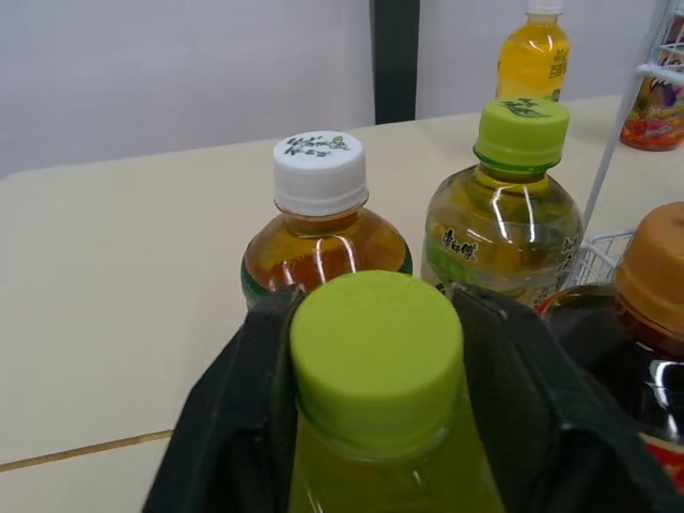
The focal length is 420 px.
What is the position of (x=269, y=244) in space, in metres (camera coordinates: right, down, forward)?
(-0.024, -0.005, 0.140)

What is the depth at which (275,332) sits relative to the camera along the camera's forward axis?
7.4 cm

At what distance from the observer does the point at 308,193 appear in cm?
12.0

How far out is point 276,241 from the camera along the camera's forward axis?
5.49 inches

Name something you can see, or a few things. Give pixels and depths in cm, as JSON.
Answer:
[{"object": "lime-capped tea bottle", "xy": [377, 343], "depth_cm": 7.4}]

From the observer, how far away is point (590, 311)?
0.354 ft

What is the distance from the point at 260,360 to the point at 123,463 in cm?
21.2

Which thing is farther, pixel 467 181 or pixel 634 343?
pixel 467 181

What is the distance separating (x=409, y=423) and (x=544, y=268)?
11.1 cm

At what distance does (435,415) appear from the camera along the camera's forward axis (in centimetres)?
7.3

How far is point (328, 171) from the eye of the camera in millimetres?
117

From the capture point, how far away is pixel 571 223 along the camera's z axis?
0.515 ft

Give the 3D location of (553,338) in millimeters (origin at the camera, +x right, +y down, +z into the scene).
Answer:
(35, 13, 70)

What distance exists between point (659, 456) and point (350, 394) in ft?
0.246

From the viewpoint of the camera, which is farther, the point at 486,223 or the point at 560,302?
the point at 486,223

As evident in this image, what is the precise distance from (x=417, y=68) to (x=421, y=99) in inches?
2.43

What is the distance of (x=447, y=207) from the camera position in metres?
0.168

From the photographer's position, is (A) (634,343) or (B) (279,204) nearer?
(A) (634,343)
